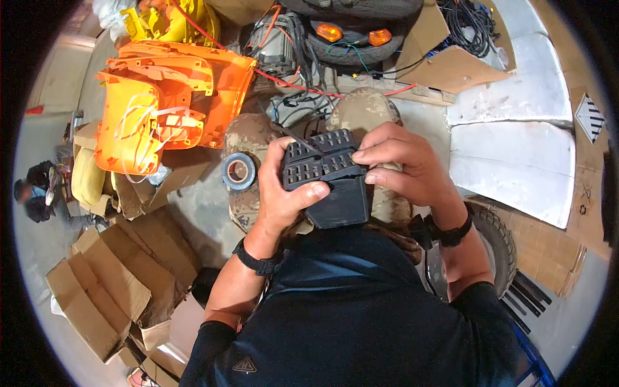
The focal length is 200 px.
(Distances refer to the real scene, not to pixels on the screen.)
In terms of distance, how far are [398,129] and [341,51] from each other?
0.42 meters

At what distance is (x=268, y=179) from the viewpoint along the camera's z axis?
0.25 m

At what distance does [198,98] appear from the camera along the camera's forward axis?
1.531 feet

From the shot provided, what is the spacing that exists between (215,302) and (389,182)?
13.42 inches

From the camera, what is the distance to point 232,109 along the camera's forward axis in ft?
1.91

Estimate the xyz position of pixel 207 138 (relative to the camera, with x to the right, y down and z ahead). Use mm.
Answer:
(-369, -202, 593)

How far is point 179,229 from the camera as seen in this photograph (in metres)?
0.90

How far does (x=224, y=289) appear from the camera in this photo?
287mm

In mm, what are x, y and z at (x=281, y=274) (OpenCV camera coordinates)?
(-52, 122, 292)

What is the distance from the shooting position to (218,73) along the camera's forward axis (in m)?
0.48

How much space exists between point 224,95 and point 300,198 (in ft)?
1.76

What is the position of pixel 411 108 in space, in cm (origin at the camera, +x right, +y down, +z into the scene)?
(45.1, -41.1, 77.3)

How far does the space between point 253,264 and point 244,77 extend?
1.831ft

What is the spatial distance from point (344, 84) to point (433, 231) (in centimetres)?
62.9

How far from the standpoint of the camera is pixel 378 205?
391mm

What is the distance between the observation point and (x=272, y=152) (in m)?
0.26

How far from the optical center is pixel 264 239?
282 millimetres

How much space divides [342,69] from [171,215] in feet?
3.59
